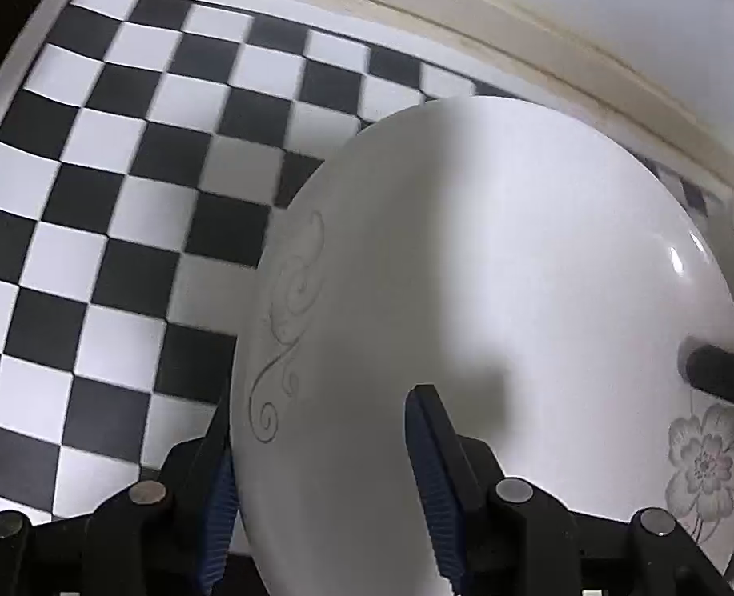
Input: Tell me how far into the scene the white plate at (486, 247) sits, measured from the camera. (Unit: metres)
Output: 0.152 metres
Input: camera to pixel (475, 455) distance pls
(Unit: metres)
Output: 0.092 metres
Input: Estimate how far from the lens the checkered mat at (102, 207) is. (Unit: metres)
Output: 0.244 metres
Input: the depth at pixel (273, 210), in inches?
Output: 11.0 inches
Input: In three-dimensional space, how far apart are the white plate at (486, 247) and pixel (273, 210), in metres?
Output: 0.161 metres
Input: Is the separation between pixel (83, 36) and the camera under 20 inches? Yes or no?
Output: yes
